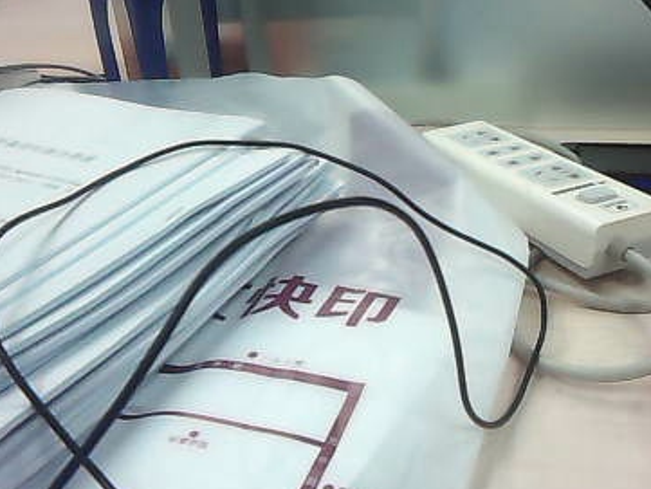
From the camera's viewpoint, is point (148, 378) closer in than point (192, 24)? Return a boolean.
True
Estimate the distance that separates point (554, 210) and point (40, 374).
roughly 10.6 in
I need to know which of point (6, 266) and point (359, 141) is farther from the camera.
Point (359, 141), I'd say.
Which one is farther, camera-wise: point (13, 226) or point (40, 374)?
Point (13, 226) is deeper.
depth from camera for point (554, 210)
The depth is 17.3 in.
